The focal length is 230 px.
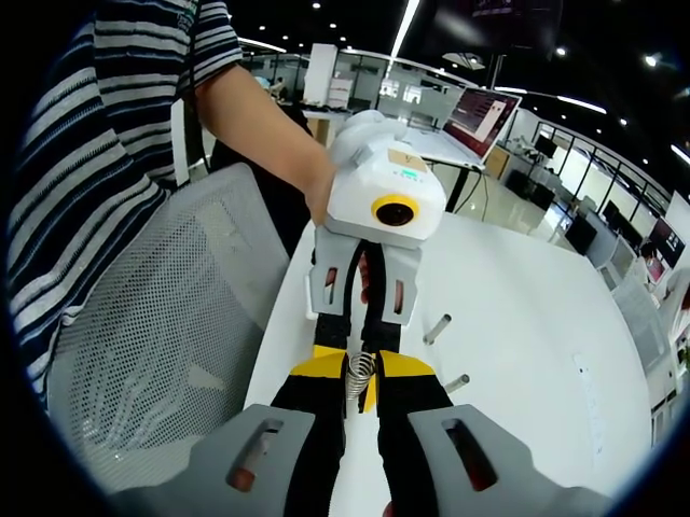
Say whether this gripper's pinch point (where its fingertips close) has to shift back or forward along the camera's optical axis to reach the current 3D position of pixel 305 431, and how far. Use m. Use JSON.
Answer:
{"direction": "back", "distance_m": 0.078}

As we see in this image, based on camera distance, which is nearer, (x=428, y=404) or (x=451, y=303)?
(x=428, y=404)

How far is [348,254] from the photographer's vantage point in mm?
164

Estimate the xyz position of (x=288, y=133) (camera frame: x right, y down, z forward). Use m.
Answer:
(-0.070, -0.131, 0.212)

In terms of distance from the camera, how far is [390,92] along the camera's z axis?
4.105 metres

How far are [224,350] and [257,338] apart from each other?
0.195 feet

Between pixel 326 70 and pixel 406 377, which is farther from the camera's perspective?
pixel 326 70

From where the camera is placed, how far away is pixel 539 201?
3529 mm

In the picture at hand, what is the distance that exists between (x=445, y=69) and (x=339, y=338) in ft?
19.483

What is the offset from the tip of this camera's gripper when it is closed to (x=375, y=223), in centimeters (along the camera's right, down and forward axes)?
(1.0, -8.2, 1.8)

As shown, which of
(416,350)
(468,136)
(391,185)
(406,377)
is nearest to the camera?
(406,377)

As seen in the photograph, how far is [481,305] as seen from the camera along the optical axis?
35.3 cm

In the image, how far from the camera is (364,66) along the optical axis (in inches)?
149.17

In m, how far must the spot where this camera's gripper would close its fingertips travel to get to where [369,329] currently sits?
0.033

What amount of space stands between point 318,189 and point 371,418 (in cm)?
24.3

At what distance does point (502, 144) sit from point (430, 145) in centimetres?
527.7

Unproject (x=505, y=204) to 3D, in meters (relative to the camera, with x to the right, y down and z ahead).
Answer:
(2.556, -0.866, 3.199)

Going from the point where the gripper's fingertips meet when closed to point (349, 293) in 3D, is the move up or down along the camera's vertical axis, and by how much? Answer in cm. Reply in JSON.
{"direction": "up", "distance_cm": 3.4}

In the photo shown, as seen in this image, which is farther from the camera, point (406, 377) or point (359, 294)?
point (359, 294)

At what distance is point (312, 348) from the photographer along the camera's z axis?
256 mm

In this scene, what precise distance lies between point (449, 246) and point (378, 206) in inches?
15.61

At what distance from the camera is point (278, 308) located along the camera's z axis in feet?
0.954

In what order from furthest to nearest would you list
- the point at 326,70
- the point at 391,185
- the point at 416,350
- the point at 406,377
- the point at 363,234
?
the point at 326,70 → the point at 416,350 → the point at 363,234 → the point at 391,185 → the point at 406,377

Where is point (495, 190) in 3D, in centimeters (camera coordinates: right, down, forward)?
(269.1, -124.2, 363.8)

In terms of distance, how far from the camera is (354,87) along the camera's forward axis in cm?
411.2

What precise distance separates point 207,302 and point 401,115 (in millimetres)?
5424

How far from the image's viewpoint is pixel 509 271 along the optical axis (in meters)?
0.447
